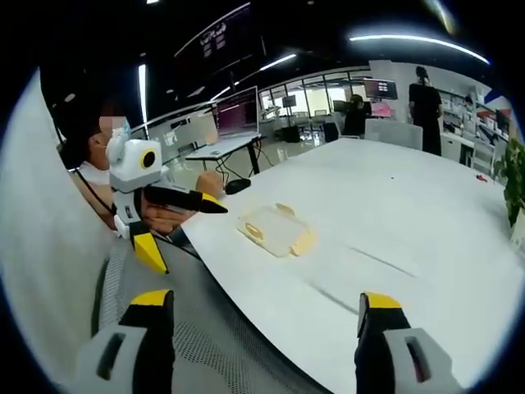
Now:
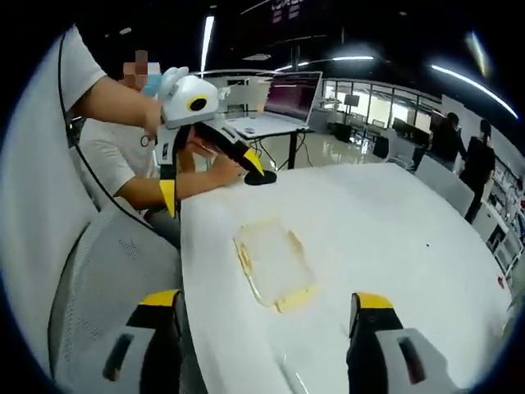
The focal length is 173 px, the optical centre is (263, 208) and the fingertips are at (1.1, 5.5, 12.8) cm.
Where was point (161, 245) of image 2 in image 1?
[186, 257]
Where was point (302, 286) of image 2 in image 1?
[303, 233]
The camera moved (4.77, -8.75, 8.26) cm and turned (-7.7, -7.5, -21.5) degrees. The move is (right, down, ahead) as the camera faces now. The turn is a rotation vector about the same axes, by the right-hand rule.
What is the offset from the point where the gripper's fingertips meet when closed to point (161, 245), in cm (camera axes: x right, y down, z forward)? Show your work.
Same point in image 1: (186, 257)
Lens distortion: too large to triangulate
Estimated depth ≈ 28.9 cm
Right of the camera ≈ -19.9 cm
Down from the camera ≈ 7.1 cm
Offset = (right, down, depth) - fingertips = (-19.9, 7.1, 28.9) - (1.1, 5.5, 12.8) = (-21.0, 1.6, 16.1) cm
Would closing now pinch that exact spot? no
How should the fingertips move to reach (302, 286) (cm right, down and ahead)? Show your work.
Same point in image 1: (303, 233)
Lens distortion: too large to triangulate
Estimated depth ≈ 26.3 cm
Right of the camera ≈ 6.4 cm
Down from the camera ≈ 13.1 cm
Offset = (right, down, depth) - fingertips = (6.4, 13.1, 26.3) - (1.1, 5.5, 12.8) = (5.3, 7.6, 13.5) cm
Would closing now pinch that exact spot? no
